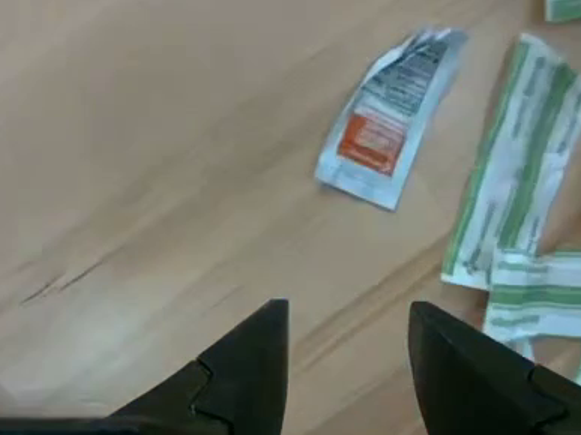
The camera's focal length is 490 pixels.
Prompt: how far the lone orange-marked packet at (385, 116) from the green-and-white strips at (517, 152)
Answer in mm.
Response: about 49 mm

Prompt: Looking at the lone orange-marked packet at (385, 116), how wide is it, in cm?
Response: about 2.7 cm

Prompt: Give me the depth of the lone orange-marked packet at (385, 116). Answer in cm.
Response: about 16.3 cm

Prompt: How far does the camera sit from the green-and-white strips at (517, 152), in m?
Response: about 0.170 m

